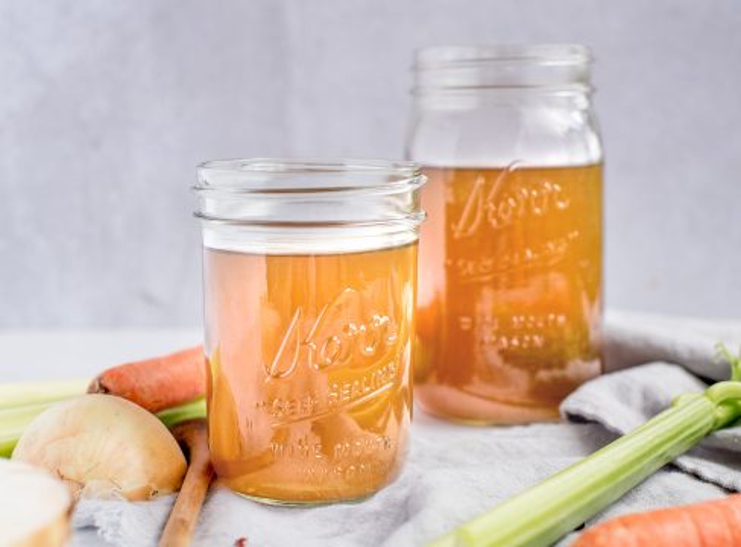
Distance from camera: which is greater, the glass jar at (507, 231) or the amber liquid at (310, 371)? Answer: The glass jar.
Looking at this photo, what's the depth of the carrot at (157, 380)? Answer: 29.1 in.
Which has the lower depth value, the point at (193, 368) or the point at (264, 345)? Answer: The point at (264, 345).
Find the distance between the onion at (104, 448) and the camera. Answer: 26.3 in.
How far apart, point to point, are the carrot at (157, 380) and the onion at (104, 448)? Answer: 3.0 in.
Give me the range from the camera to the point at (444, 256). Answer: 29.9 in.
